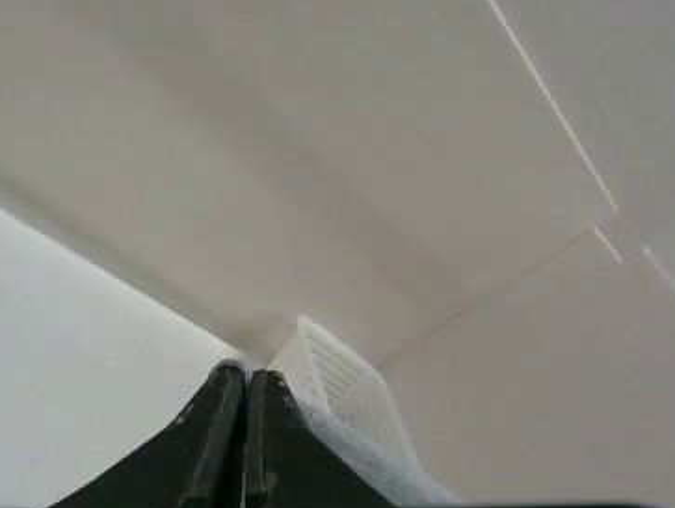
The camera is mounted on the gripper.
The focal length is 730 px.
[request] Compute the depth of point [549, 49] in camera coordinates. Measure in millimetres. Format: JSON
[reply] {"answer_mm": 881}
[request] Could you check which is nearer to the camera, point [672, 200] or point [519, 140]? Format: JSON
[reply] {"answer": "point [519, 140]"}
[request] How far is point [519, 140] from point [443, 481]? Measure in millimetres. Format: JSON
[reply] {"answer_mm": 495}
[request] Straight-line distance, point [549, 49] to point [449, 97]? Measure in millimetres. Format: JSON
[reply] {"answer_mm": 127}
